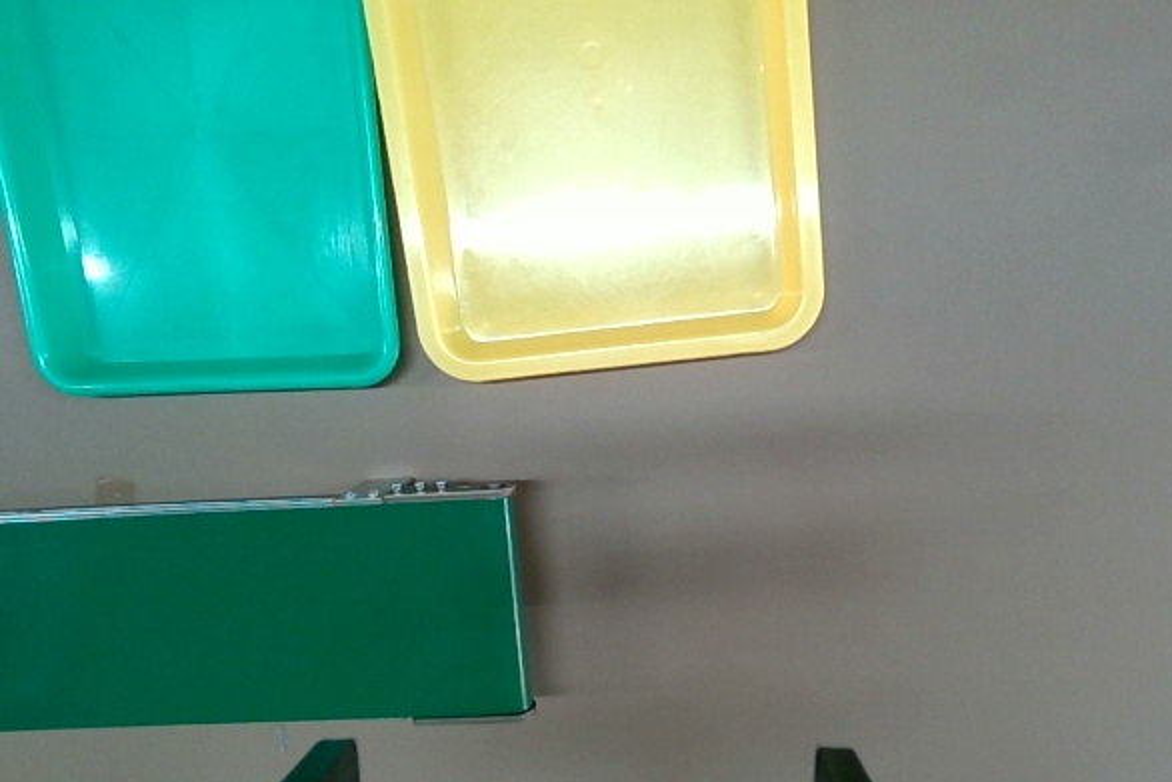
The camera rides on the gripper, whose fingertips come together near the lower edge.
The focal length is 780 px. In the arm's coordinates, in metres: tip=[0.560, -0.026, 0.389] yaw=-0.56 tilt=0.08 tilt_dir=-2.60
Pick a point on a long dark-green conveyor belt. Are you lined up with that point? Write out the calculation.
Long dark-green conveyor belt: at (263, 611)
Going straight down, the gripper lands at: (644, 464)
Offset right in the image ≈ -0.249 m
Offset up in the image ≈ -0.085 m
Image right, in the arm's axes = (cos(yaw), sin(yaw)) = (cos(-0.56), sin(-0.56)) = (0.847, -0.531)
Image up, in the arm's axes = (-sin(yaw), cos(yaw)) = (0.531, 0.847)
Move = offset right × image right + offset up × image up = -0.249 × (0.847, -0.531) + (-0.085) × (0.531, 0.847) = (-0.256, 0.060) m
Goal = tip + move = (0.560, -0.026) + (-0.256, 0.060) = (0.304, 0.034) m
Distance to move = √((-0.256)² + 0.060²) = 0.263 m
Lined up (within 0.02 m)? 0.263 ≥ 0.02, so no
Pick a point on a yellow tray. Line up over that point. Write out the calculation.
Yellow tray: at (601, 181)
Going straight down, the gripper lands at: (644, 464)
Offset right in the image ≈ -0.026 m
Offset up in the image ≈ 0.190 m
Image right, in the arm's axes = (cos(yaw), sin(yaw)) = (cos(-0.56), sin(-0.56)) = (0.847, -0.531)
Image up, in the arm's axes = (-sin(yaw), cos(yaw)) = (0.531, 0.847)
Move = offset right × image right + offset up × image up = -0.026 × (0.847, -0.531) + 0.190 × (0.531, 0.847) = (0.079, 0.175) m
Goal = tip + move = (0.560, -0.026) + (0.079, 0.175) = (0.639, 0.149) m
Distance to move = √(0.079² + 0.175²) = 0.192 m
Lined up already (within 0.02 m)? 0.192 ≥ 0.02, so no
